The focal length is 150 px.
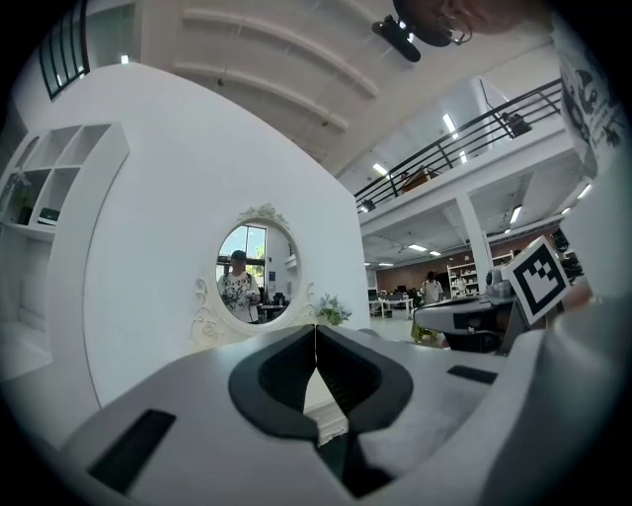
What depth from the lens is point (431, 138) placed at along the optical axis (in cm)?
310.6

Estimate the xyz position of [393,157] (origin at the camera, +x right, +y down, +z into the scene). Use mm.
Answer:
(2539, -3180, 4100)

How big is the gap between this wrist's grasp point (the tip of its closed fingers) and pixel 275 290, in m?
0.73

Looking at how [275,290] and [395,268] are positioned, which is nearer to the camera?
[275,290]

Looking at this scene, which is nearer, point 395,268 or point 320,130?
point 320,130

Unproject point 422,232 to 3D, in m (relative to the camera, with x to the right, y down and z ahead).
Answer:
(3.449, -0.696, 4.259)

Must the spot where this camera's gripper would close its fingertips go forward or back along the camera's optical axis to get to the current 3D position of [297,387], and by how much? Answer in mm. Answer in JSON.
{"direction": "back", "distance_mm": 33}

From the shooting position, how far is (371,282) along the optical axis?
683.6cm

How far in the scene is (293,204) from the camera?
960 mm

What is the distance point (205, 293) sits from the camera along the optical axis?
56.7 cm

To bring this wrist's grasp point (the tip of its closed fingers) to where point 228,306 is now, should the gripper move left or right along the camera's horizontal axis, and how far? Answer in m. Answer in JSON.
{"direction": "left", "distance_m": 0.420}

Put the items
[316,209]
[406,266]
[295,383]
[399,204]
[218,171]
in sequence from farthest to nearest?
[406,266] → [399,204] → [316,209] → [218,171] → [295,383]

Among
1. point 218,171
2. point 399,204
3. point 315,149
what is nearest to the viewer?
point 218,171

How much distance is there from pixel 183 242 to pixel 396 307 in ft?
25.57

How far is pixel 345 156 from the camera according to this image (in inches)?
170.07

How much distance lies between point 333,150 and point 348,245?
16.619 ft

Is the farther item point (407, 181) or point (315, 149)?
point (315, 149)

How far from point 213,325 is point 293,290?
45.3 centimetres

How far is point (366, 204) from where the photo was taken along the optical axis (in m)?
4.03

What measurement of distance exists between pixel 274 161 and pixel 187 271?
2.901ft

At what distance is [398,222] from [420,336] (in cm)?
261.2

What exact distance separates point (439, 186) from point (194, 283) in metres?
3.65

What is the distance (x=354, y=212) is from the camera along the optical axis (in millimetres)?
1397

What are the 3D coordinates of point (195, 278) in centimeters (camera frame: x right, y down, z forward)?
(-54.1, 10.8, 55.6)

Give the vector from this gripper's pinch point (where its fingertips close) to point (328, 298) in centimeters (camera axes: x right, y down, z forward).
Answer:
(6.3, 21.4, 75.4)

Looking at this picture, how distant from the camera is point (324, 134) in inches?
162.37

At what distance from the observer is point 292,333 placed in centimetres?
9.5
